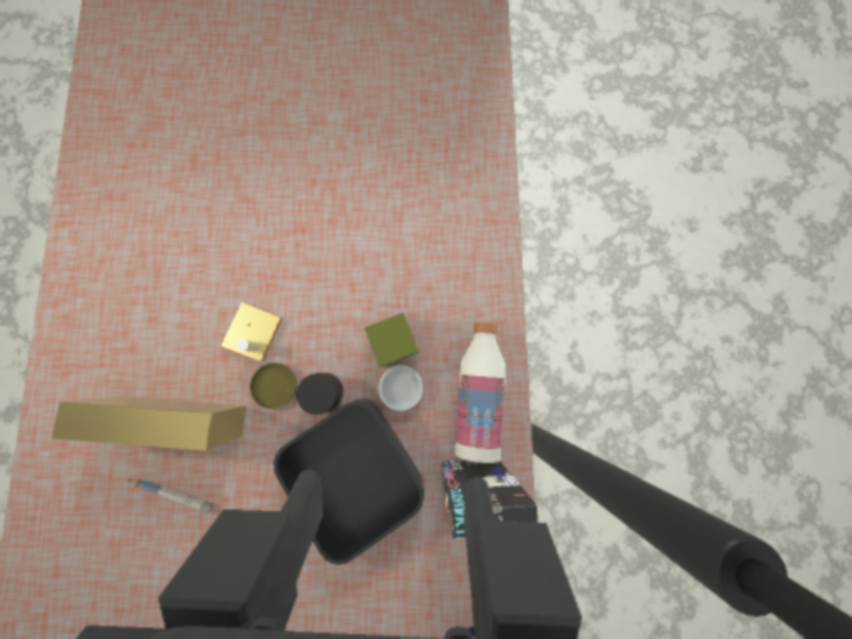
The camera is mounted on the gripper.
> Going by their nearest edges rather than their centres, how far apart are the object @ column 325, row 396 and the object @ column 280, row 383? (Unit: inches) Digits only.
0.4
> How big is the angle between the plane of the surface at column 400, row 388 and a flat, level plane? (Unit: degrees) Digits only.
0
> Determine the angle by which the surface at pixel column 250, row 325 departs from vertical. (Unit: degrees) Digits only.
90
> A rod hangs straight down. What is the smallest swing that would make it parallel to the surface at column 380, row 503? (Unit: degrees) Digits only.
90
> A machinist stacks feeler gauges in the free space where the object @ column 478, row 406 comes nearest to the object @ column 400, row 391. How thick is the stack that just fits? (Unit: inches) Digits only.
1.9
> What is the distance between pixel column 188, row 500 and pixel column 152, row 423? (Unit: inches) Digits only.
4.9
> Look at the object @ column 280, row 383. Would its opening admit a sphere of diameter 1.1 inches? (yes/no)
Yes
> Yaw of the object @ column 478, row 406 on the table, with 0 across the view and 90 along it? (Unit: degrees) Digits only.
85
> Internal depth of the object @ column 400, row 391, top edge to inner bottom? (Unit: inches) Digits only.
0.4
